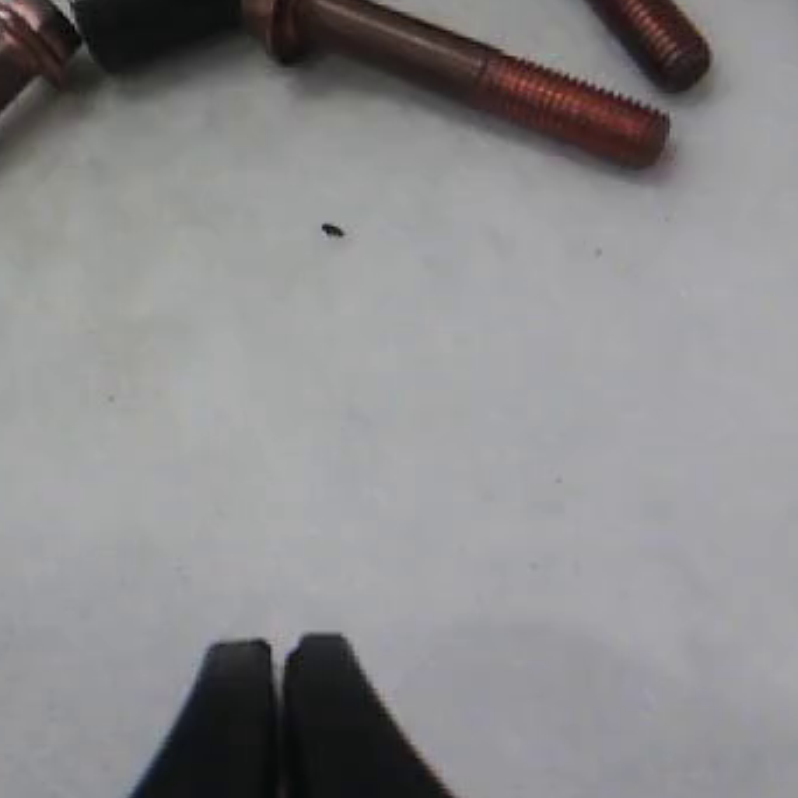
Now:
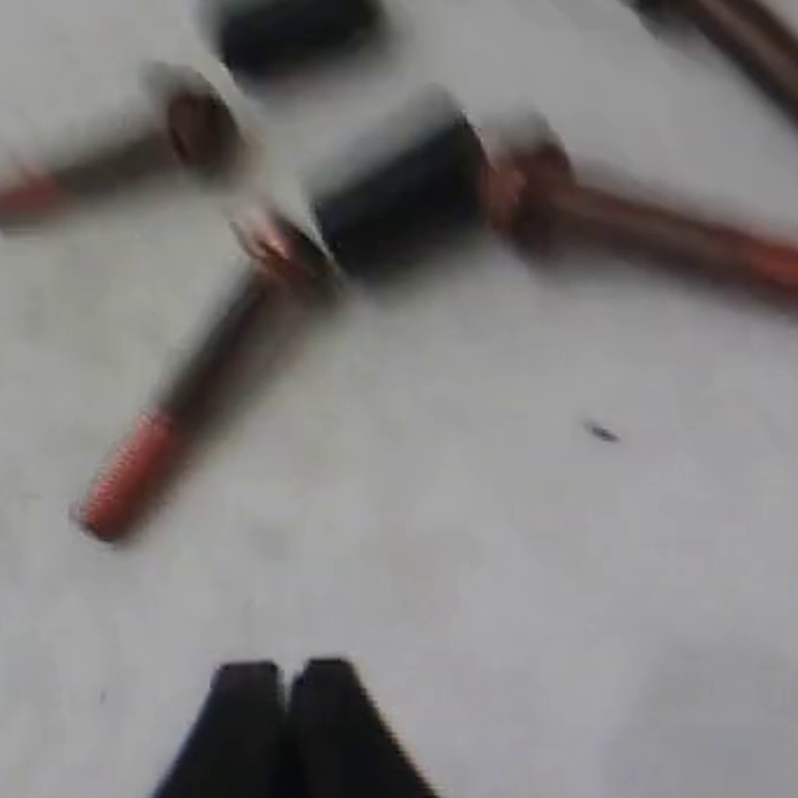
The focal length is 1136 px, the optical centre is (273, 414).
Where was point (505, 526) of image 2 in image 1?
[231, 318]
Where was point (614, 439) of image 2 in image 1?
[346, 238]
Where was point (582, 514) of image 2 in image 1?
[309, 310]
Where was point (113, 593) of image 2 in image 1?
out of view
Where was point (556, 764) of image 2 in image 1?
[253, 544]
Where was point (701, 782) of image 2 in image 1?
[391, 561]
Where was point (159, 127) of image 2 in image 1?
out of view
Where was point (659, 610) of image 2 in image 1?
[372, 402]
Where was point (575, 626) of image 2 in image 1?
[288, 415]
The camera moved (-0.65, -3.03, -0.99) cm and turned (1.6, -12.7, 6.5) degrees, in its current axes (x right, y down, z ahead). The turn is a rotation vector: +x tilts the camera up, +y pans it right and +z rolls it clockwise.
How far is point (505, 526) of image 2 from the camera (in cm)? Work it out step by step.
In image 1: (231, 318)
Lens distortion: small
Without the rotation = (231, 318) rotated by (-1.6, 12.7, -6.5) degrees = (475, 340)
Shift in y = 340 - 526 = -186 px
Pixels from centre = 340 - 414 = -74 px
Depth = (focal length * move down - pixels from centre * move ahead) / shift = (1136 * (-3.03) - (-74) * (-0.99)) / (-186) = (-3442.08 - 73.26) / (-186) = -3515.34 / (-186) = 18.9 cm
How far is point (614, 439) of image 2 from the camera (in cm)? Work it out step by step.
In image 1: (346, 238)
Lens distortion: small
Without the rotation = (346, 238) rotated by (-1.6, 12.7, -6.5) degrees = (586, 242)
Shift in y = 242 - 439 = -197 px
Pixels from centre = 242 - 414 = -172 px
Depth = (focal length * move down - pixels from centre * move ahead) / shift = (1136 * (-3.03) - (-172) * (-0.99)) / (-197) = (-3442.08 - 170.28) / (-197) = -3612.36 / (-197) = 18.3 cm
